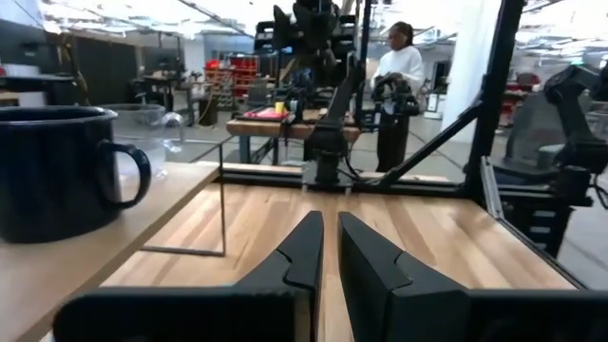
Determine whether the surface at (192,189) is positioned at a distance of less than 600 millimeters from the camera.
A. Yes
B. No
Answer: A.
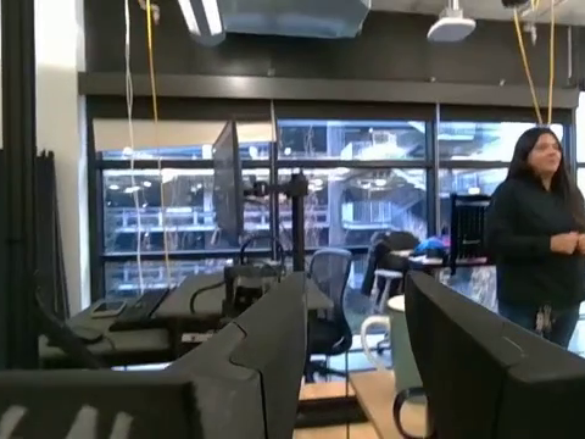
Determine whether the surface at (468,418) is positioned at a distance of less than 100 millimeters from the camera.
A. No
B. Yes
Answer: B.
